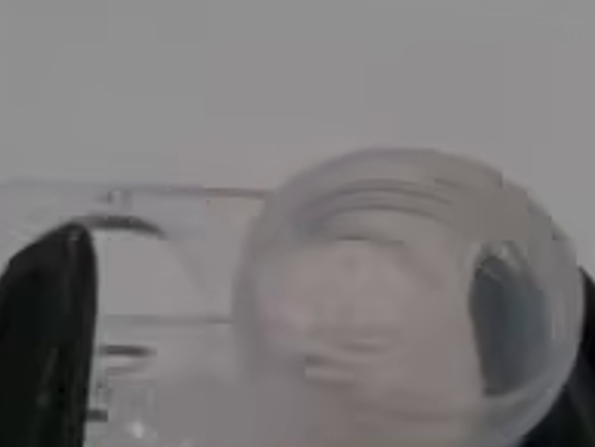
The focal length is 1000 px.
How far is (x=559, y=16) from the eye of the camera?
12.32 inches

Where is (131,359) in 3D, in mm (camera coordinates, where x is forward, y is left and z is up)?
(148, 25, -21)

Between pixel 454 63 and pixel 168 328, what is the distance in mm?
169

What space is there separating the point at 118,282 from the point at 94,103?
0.127 metres

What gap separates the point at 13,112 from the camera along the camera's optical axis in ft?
0.875

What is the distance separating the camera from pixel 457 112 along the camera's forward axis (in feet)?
0.923

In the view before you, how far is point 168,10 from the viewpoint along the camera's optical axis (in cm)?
29.9

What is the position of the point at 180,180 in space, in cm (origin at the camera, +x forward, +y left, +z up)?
(25.4, 3.0, 1.1)

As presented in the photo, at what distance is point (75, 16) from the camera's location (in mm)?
293

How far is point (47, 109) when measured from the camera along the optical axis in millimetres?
269

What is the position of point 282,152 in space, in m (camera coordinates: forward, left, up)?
(0.265, 0.005, 0.018)

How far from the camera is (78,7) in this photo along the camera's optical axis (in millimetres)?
297

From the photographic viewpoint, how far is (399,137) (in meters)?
0.273

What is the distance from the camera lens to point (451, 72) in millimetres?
292
